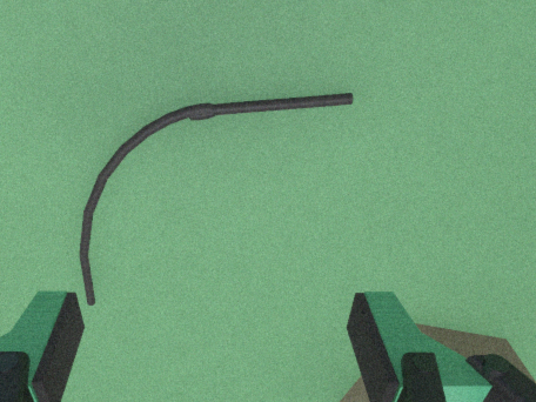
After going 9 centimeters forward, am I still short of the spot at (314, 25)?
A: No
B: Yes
B

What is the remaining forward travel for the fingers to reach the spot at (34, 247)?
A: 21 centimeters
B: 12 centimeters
B

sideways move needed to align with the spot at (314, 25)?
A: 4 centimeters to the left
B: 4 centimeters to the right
B

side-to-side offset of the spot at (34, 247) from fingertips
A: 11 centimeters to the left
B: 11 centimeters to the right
A

